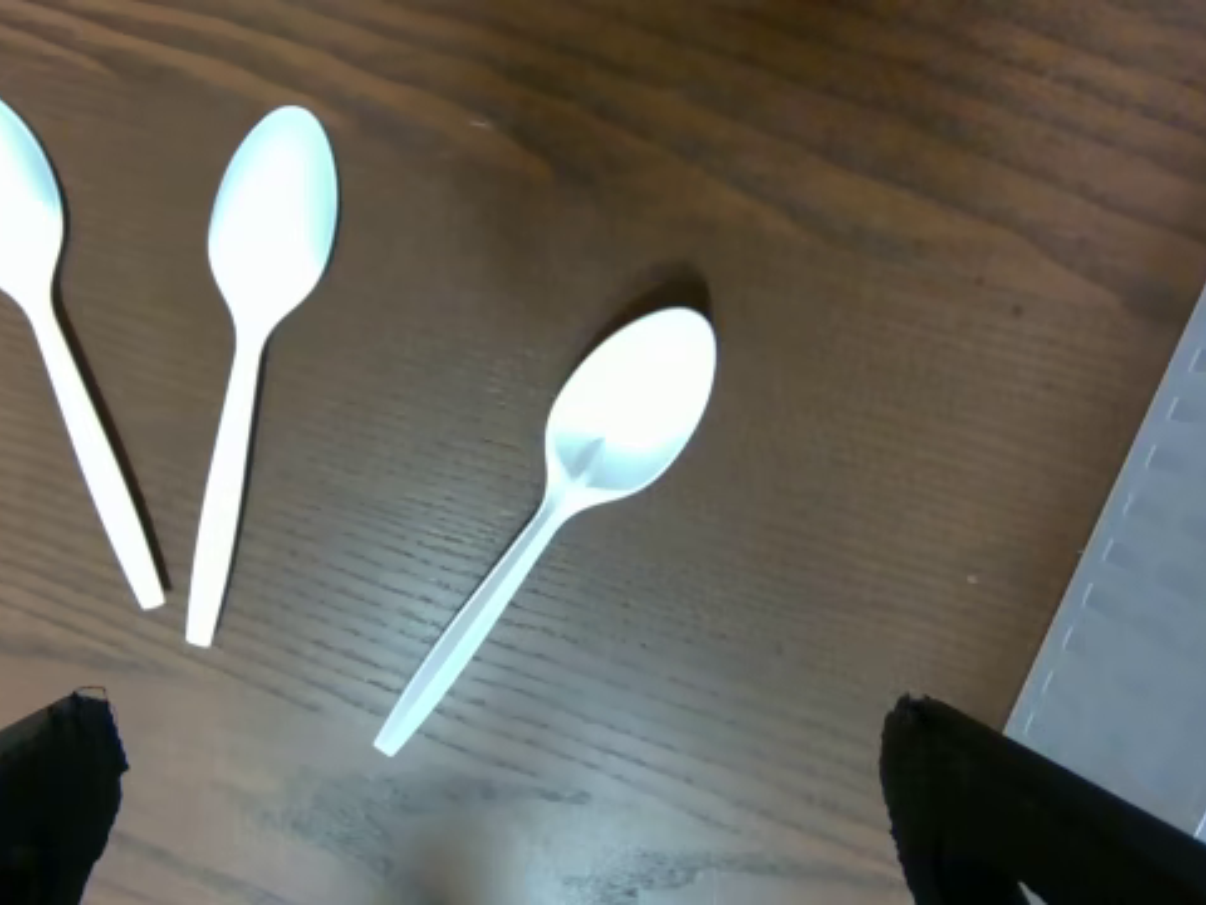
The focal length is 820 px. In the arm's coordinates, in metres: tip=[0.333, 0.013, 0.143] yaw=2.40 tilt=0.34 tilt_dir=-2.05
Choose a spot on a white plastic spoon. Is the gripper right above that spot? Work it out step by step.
White plastic spoon: at (631, 400)
Spot straight below the gripper: (535, 500)
Gap right in the picture ≈ 0.028 m
Gap up in the picture ≈ 0.032 m
Picture right, in the arm's axes = (cos(yaw), sin(yaw)) = (cos(2.40), sin(2.40)) = (-0.737, 0.675)
Picture up, in the arm's axes = (-sin(yaw), cos(yaw)) = (-0.675, -0.737)
Move = gap right × picture right + gap up × picture up = 0.028 × (-0.737, 0.675) + 0.032 × (-0.675, -0.737) = (-0.042, -0.005) m
Goal = tip + move = (0.333, 0.013) + (-0.042, -0.005) = (0.291, 0.008) m
Length of the move = √((-0.042)² + (-0.005)²) = 0.042 m
Lined up (within 0.02 m)? 0.042 ≥ 0.02, so no
